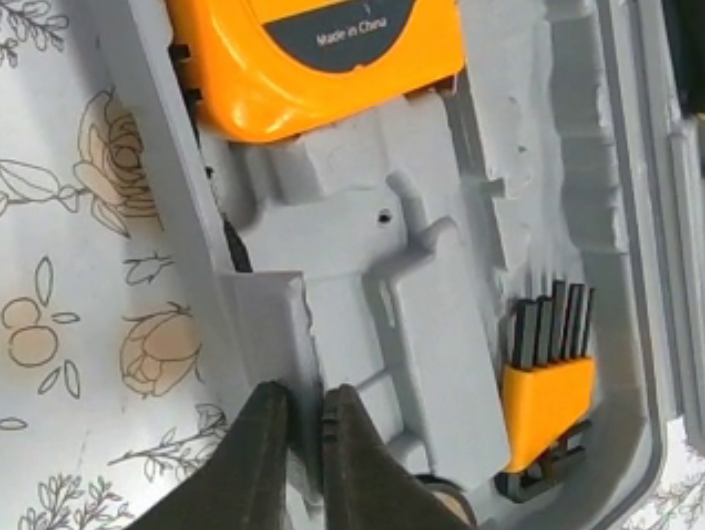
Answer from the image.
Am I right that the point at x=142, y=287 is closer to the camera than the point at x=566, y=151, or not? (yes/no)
Yes
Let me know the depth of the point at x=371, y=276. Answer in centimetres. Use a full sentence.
From where the picture was taken, the point at x=371, y=276 is about 18.5 centimeters away.
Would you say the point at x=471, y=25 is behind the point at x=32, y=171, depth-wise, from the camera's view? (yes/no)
Yes
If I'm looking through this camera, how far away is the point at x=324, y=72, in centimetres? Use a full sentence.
The distance from the camera to the point at x=324, y=72 is 15.3 centimeters.
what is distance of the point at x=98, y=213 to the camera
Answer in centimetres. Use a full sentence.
The point at x=98, y=213 lies at roughly 16.0 centimeters from the camera.
